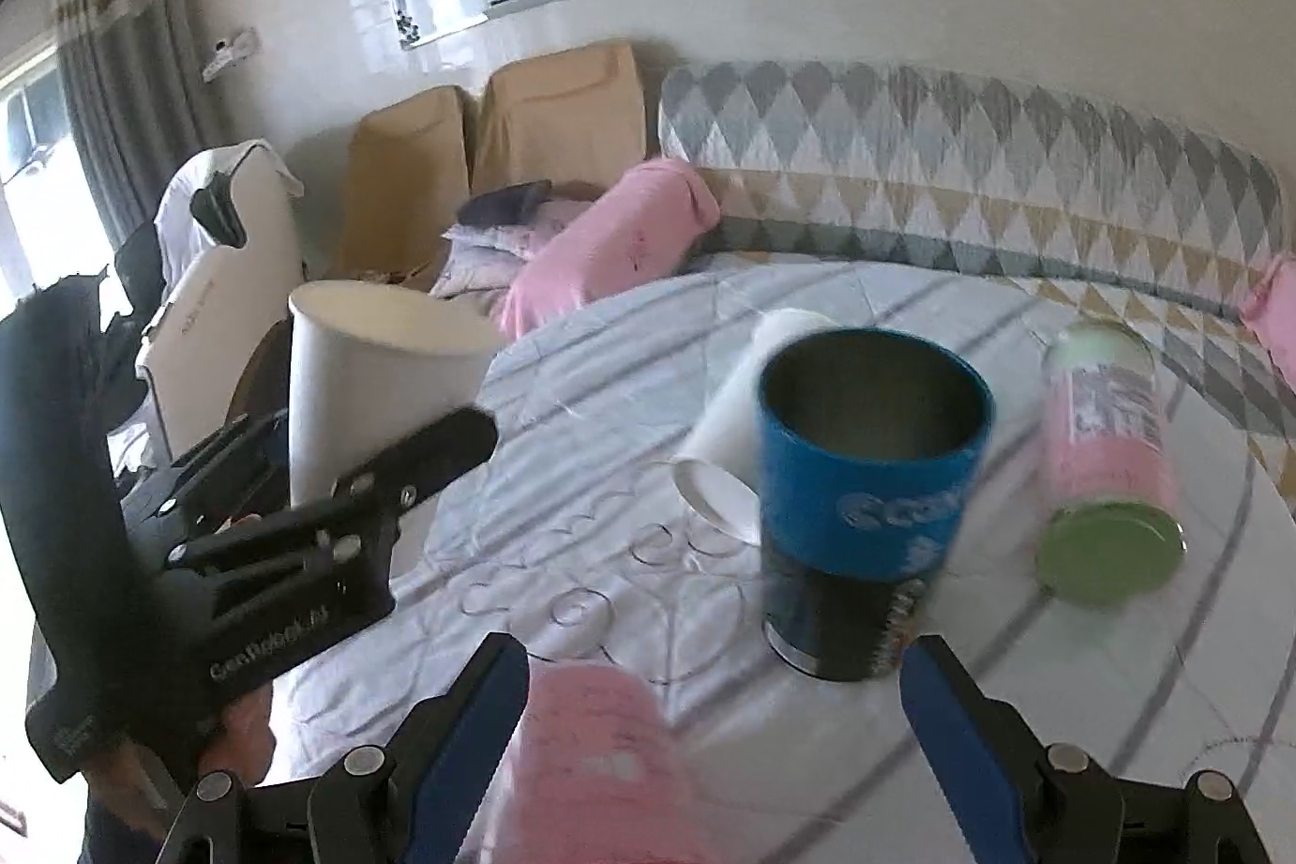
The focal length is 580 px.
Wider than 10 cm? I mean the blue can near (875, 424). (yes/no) No.
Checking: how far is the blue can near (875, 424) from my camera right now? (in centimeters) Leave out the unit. 17
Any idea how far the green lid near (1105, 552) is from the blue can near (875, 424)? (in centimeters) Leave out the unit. 11
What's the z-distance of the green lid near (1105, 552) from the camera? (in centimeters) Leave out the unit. 18
